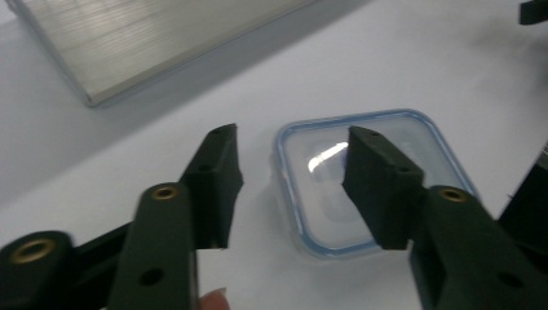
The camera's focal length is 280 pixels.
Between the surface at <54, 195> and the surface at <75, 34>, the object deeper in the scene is the surface at <75, 34>.
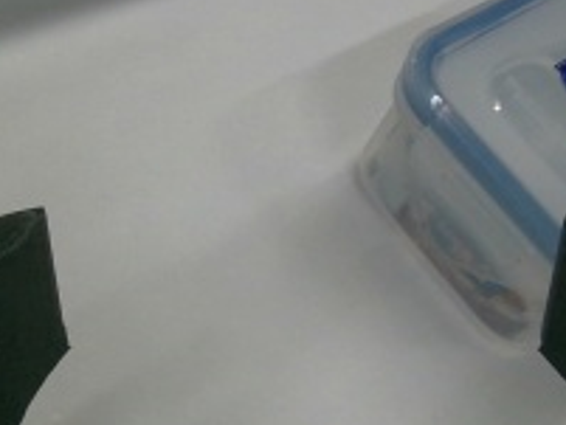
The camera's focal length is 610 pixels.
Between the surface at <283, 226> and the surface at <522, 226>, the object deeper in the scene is the surface at <283, 226>.
